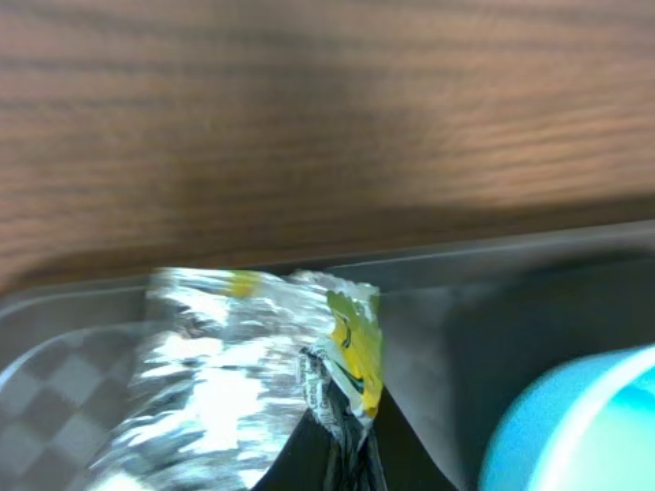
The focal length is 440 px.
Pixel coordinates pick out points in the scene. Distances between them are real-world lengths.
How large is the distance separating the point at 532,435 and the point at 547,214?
0.267 ft

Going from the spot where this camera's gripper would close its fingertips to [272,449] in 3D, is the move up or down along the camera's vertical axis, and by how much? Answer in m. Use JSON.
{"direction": "down", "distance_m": 0.024}

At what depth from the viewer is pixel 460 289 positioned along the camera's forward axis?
0.510 feet

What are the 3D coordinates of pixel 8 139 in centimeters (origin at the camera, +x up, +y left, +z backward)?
(3.5, 10.4, -14.9)

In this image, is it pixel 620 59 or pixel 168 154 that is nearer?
pixel 168 154

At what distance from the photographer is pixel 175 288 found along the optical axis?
0.446ft

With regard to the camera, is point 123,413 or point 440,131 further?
point 440,131

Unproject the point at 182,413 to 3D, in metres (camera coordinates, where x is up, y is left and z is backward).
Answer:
(-0.049, 0.042, -0.130)

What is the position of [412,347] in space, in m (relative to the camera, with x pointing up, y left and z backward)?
(-0.035, -0.030, -0.152)

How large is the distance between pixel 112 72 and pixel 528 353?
0.175m

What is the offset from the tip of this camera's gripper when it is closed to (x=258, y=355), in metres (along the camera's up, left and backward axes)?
(0.002, 0.023, -0.035)

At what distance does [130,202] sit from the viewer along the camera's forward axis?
0.149 metres

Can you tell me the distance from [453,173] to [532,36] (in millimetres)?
67

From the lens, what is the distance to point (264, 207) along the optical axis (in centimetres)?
15.3

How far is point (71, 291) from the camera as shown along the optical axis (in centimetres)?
14.1

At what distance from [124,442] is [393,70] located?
15.2 centimetres

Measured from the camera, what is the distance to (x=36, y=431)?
0.138 metres

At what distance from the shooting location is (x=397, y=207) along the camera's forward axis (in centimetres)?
15.7

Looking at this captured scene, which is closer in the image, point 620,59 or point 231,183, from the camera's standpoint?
point 231,183

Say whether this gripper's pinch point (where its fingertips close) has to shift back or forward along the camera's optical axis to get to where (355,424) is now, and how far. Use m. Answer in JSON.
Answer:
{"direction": "back", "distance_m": 0.025}

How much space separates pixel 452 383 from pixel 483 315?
26 mm

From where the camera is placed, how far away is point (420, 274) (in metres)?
0.154

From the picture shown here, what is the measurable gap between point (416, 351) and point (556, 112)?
4.22 inches

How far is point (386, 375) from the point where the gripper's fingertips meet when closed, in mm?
59

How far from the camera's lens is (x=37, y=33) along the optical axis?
6.04 inches
